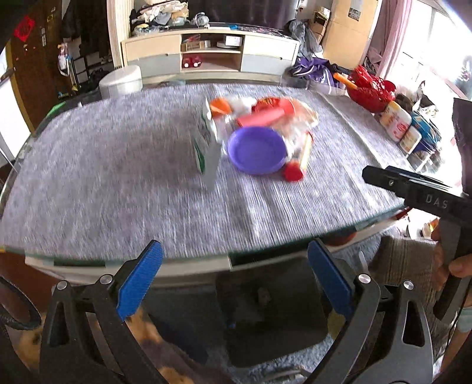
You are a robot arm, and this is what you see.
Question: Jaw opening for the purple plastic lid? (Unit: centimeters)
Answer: 7.9 centimeters

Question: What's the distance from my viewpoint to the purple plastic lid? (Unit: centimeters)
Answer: 24.8 centimeters

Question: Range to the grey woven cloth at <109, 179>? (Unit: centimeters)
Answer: 20.3 centimeters

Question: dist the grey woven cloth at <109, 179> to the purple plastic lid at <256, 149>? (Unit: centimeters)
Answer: 21.0 centimeters

